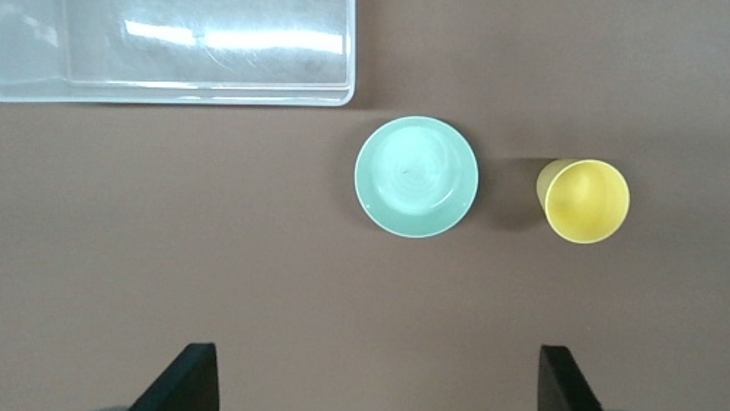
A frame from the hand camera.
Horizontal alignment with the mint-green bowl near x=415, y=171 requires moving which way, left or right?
Right.
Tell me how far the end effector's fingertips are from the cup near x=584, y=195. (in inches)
Roughly 17.6 in.
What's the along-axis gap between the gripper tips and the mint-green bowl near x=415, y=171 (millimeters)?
Roughly 419 mm.
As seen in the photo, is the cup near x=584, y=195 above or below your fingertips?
Above.
